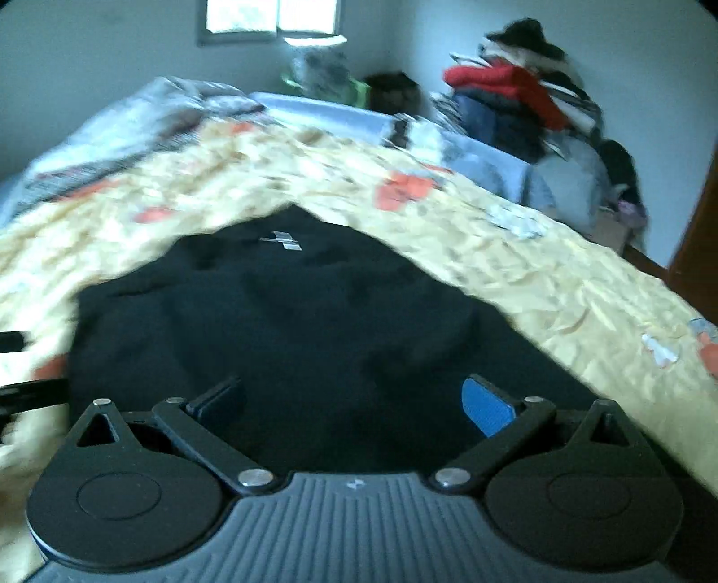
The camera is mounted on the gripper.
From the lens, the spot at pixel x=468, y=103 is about 1.521 m away.
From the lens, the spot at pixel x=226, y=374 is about 0.227 m away.
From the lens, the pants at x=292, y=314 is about 0.275 m away.
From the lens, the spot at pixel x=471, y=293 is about 0.331 m away.
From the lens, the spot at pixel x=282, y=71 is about 1.908 m away.
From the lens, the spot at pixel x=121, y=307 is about 0.261 m away.
